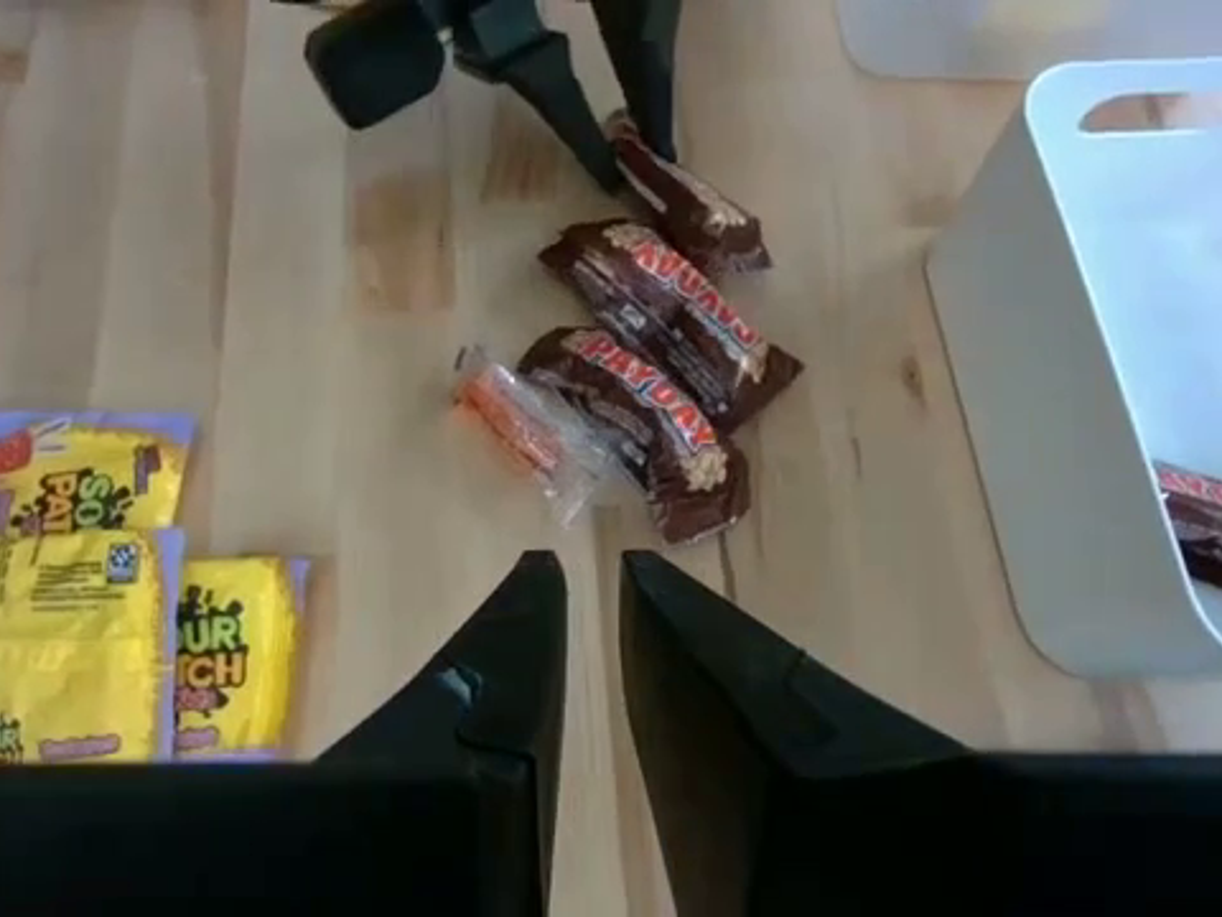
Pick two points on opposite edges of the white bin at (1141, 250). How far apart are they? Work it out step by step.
Physical span: about 19.5 cm
Edge pixels: (1139, 62), (1139, 673)
Span in pixels = 673 - 62 = 611 px
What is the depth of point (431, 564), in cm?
28.1
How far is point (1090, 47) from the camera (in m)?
0.373
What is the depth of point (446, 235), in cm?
32.6
